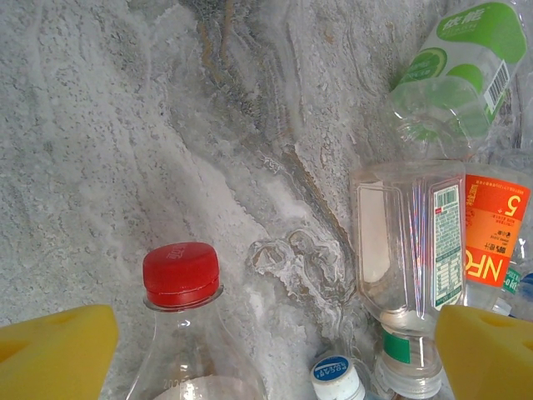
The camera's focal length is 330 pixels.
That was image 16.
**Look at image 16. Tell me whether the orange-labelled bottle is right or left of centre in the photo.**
Right

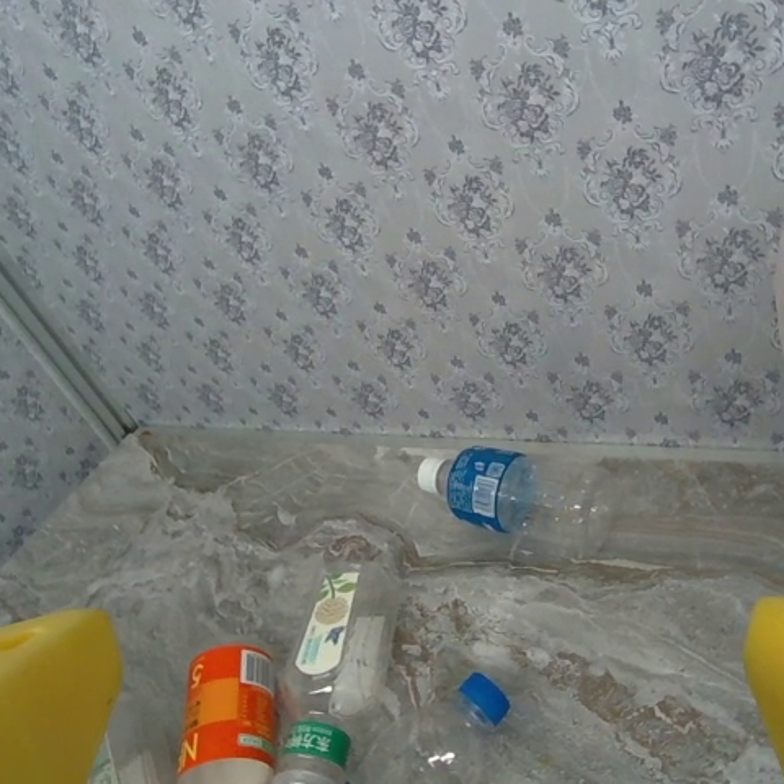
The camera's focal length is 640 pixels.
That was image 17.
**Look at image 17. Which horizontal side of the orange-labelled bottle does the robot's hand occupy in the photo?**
Right

